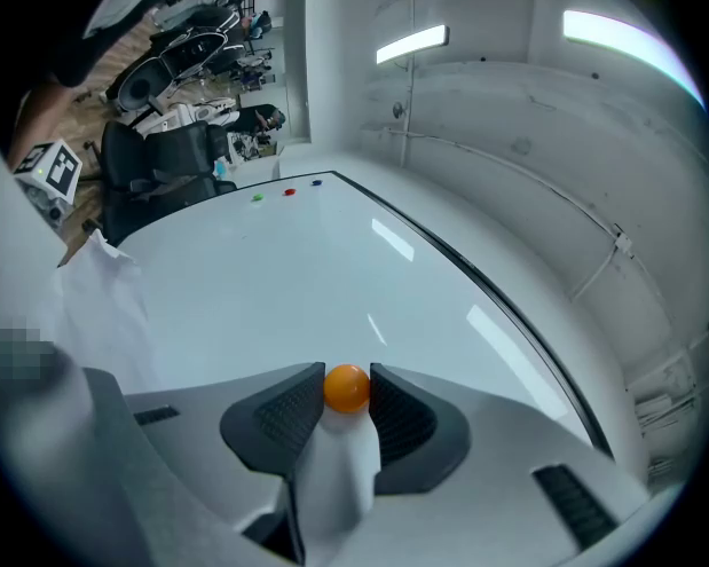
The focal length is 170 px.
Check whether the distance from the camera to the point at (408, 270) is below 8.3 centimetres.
No.
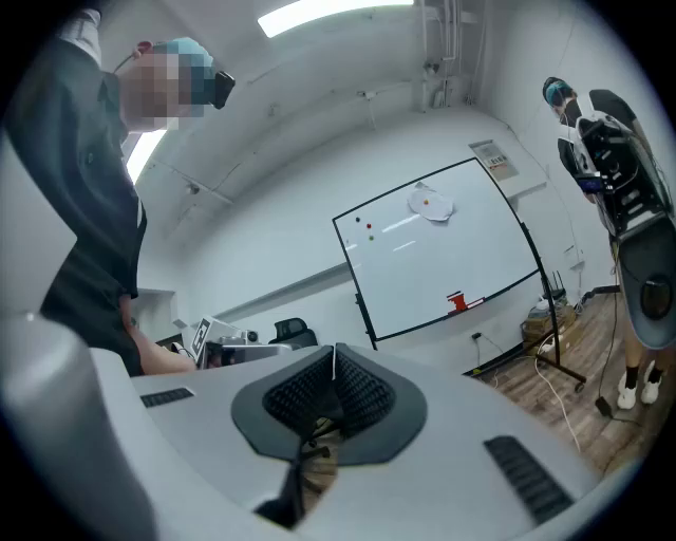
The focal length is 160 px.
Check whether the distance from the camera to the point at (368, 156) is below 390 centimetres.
Yes.
